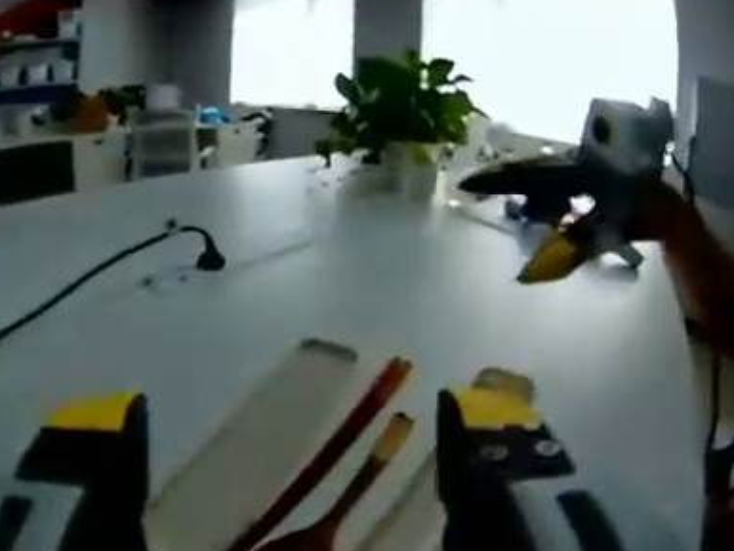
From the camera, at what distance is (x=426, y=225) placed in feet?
2.476

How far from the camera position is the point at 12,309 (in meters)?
0.312

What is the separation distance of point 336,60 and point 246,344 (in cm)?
321.3

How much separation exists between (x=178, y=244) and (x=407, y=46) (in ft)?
8.632

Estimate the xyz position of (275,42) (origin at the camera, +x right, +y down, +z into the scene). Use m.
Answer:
(-0.816, -2.212, 3.270)

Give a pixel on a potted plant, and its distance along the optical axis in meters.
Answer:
(399,111), 0.935 meters

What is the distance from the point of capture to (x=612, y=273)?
23.69 inches

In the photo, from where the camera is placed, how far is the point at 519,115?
2.302 metres

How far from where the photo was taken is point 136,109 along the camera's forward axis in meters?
2.427

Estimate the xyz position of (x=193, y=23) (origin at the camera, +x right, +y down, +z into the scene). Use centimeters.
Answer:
(-205.4, -308.5, 385.3)

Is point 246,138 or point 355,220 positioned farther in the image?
point 246,138

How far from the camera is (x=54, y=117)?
82.78 inches

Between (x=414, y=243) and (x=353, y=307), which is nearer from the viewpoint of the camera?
(x=353, y=307)

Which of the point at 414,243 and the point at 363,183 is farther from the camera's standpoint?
the point at 363,183

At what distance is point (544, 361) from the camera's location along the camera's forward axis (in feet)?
1.213

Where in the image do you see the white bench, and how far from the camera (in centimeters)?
(304, 283), 48.6 centimeters

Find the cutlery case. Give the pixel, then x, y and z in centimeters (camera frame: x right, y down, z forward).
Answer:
[256,454], at (-6.8, 12.2, 24.1)

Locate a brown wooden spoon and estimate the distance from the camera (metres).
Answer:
(313, 540), 0.179 metres

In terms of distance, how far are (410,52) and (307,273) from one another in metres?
0.764

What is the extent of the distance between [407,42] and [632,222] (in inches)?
109.26

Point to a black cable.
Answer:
(37, 311)

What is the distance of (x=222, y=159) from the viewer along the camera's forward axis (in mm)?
2901
